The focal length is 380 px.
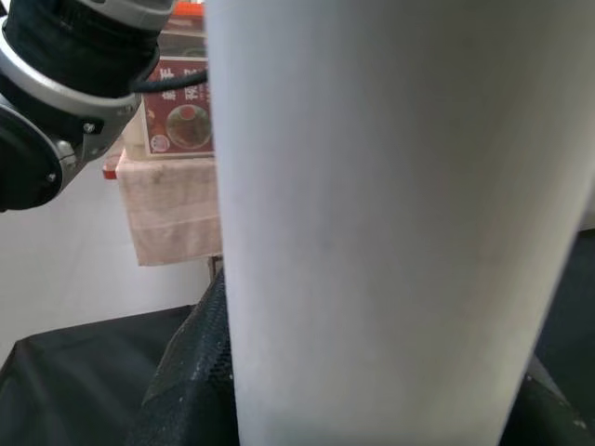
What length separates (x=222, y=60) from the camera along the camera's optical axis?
0.050 meters

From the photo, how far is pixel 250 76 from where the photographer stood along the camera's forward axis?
4.8 cm

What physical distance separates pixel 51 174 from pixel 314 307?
207 mm

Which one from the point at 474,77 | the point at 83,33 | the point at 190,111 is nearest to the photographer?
the point at 474,77

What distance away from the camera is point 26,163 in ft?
0.656

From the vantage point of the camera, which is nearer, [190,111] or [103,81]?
[103,81]

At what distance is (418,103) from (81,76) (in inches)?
7.52

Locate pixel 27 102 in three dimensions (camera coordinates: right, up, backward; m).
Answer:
(-0.138, 0.059, -0.191)

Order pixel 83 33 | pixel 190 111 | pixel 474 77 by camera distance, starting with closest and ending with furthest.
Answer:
1. pixel 474 77
2. pixel 83 33
3. pixel 190 111

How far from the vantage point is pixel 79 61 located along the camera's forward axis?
0.177 m

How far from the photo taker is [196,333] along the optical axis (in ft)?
0.216

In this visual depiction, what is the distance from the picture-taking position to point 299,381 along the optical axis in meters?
0.061

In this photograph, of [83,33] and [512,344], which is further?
[83,33]

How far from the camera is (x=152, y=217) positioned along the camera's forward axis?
2.140 feet

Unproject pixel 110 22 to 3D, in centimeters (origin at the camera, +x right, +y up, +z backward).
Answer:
(-8.5, 8.9, -17.0)

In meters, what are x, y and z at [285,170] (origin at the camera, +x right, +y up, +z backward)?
(-0.002, 0.006, -0.050)

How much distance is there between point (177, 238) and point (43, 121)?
1.663ft

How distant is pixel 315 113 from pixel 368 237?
0.017 meters

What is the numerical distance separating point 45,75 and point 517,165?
20.9 cm

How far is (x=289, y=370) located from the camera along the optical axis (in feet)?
0.199

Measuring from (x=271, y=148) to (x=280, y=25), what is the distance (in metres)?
0.015

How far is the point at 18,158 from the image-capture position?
198 mm

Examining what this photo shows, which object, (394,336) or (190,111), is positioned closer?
(394,336)
